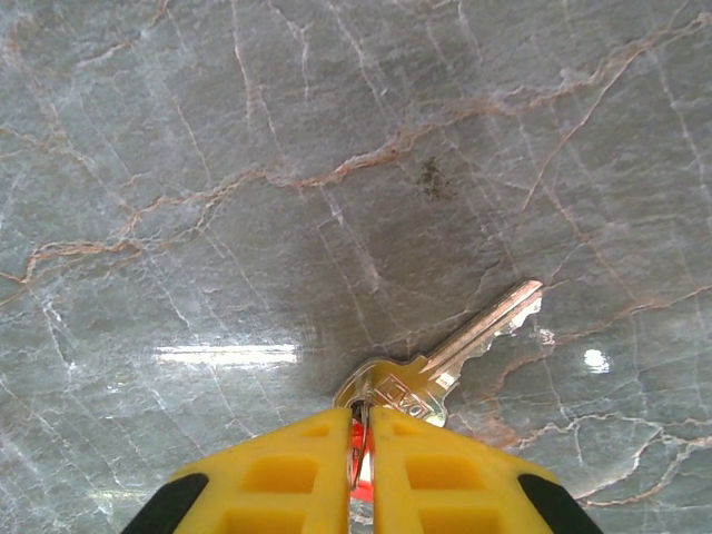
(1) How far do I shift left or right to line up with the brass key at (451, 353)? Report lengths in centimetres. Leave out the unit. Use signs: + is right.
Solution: 1.9
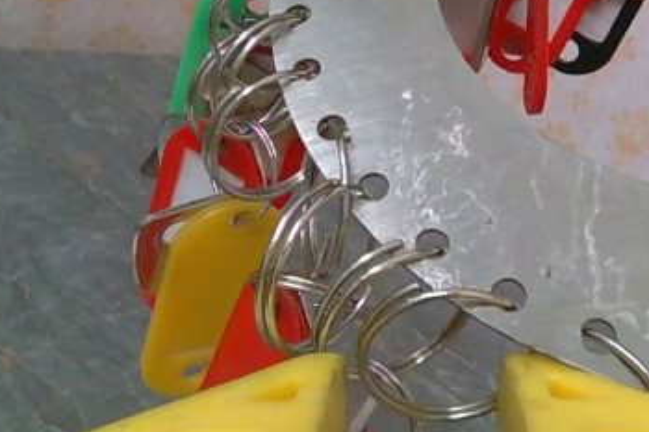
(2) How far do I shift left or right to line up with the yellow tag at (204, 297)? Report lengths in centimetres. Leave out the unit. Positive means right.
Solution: -4.1
